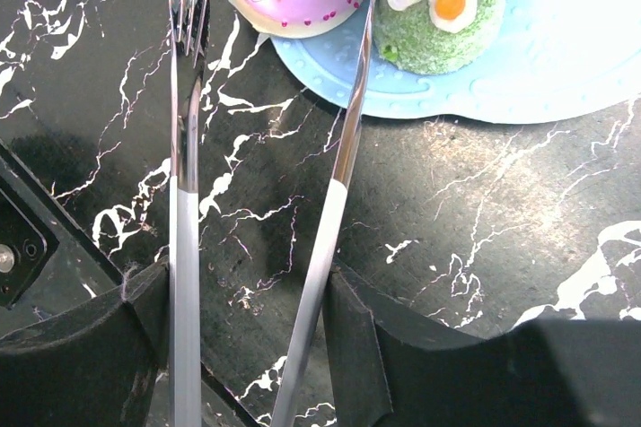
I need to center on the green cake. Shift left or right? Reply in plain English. Looks like right.
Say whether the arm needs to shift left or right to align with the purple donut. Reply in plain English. The answer is right.
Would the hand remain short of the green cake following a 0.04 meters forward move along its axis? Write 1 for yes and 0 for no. 1
